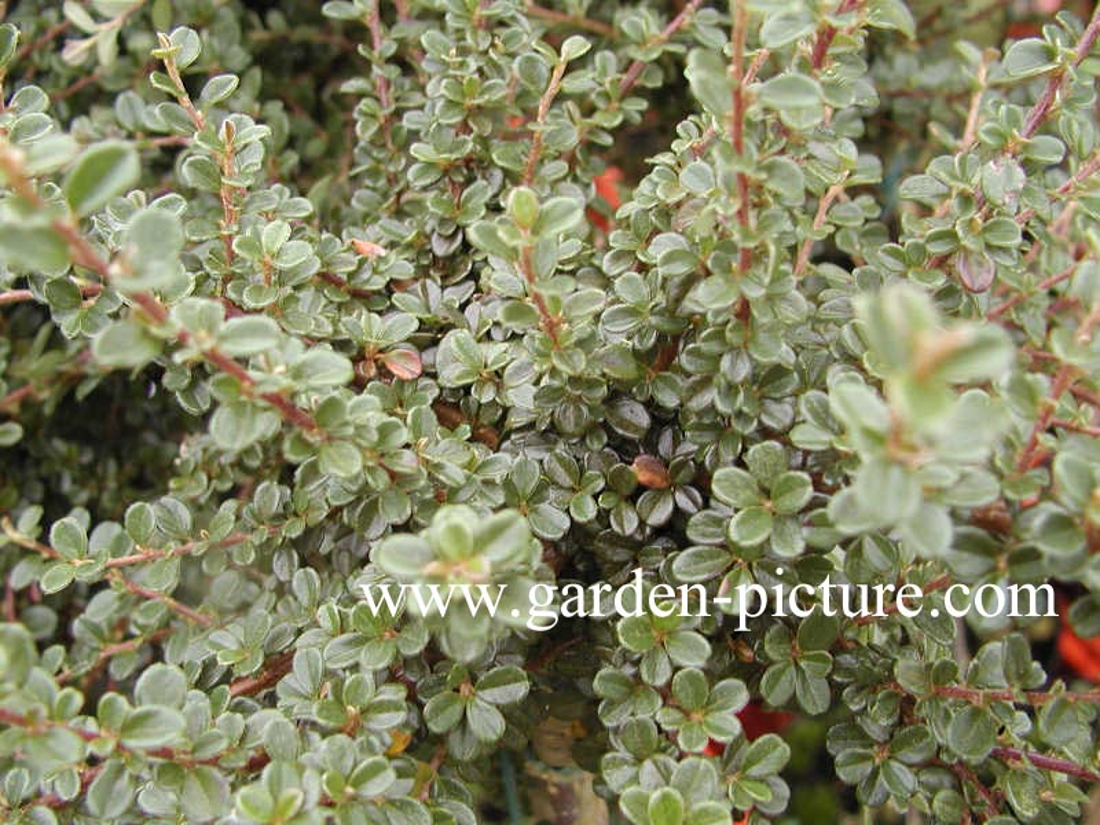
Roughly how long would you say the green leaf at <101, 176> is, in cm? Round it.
1 centimeter
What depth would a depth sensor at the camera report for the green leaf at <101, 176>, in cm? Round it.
19 centimeters
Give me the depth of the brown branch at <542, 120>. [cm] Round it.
26 centimeters
